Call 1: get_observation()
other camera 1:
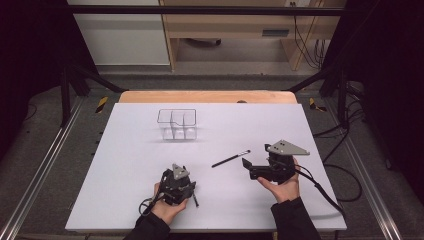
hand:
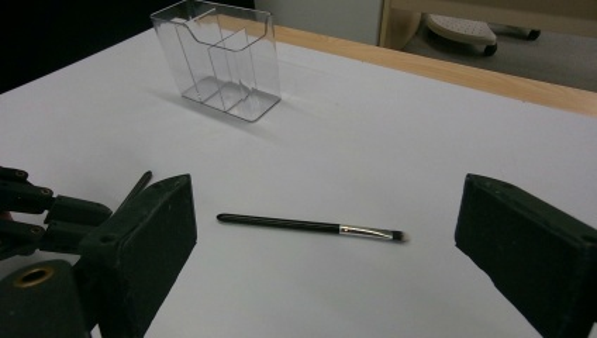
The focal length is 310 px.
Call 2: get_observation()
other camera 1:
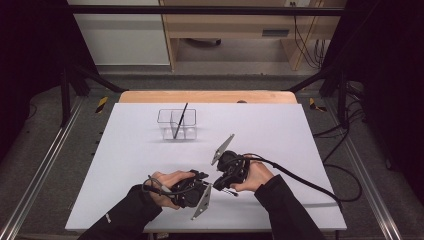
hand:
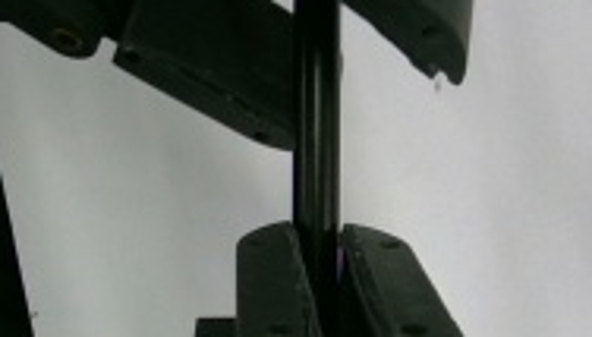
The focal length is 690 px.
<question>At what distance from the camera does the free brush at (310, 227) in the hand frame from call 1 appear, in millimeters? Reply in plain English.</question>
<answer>Depth: 245 millimetres.</answer>
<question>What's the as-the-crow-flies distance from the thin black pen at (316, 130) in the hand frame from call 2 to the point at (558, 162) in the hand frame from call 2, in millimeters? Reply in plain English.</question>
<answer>Close to 113 millimetres.</answer>
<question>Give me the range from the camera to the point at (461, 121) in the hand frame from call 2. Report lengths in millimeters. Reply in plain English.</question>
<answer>It's 189 millimetres away.</answer>
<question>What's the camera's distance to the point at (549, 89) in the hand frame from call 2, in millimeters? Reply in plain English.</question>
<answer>Roughly 187 millimetres from the viewpoint.</answer>
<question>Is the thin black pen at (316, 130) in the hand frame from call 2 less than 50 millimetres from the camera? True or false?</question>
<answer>False.</answer>
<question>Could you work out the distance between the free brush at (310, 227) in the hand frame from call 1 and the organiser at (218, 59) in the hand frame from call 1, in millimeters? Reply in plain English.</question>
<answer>approx 190 millimetres</answer>
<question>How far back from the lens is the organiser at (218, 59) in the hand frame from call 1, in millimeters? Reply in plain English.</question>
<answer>Approximately 307 millimetres.</answer>
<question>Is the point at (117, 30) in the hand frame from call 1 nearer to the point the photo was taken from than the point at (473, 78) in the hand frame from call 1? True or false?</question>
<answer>False.</answer>
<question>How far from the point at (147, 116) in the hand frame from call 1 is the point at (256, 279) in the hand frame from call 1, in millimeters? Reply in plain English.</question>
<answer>Roughly 261 millimetres.</answer>
